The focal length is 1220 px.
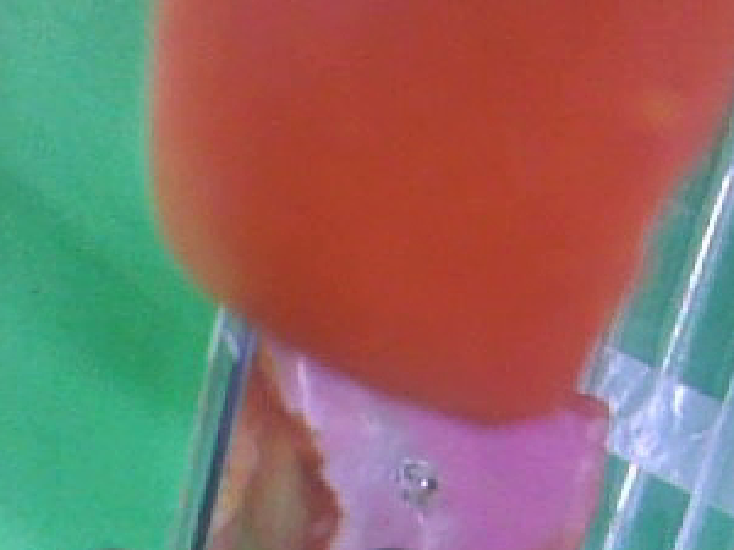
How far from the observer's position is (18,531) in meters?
0.183

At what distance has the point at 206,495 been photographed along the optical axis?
187 mm

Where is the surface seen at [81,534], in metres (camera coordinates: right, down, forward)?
(-0.044, 0.040, 0.185)

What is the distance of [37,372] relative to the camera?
17.8 centimetres

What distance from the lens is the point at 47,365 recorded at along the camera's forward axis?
0.177 m

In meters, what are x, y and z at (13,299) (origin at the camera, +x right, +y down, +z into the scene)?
(-0.051, 0.003, 0.174)

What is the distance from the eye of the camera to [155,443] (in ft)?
0.601

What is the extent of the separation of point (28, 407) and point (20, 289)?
0.018 m

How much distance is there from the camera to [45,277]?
0.174 m

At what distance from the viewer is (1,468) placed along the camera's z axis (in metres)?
0.180

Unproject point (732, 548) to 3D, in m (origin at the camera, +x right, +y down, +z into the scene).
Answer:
(0.058, 0.044, 0.200)

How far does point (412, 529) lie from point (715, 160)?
0.230ft

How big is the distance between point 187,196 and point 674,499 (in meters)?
0.090

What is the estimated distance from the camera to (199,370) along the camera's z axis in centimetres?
18.1

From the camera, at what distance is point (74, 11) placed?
16.6 cm

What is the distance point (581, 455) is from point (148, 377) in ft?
0.212

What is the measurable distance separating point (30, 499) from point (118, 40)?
0.070 metres
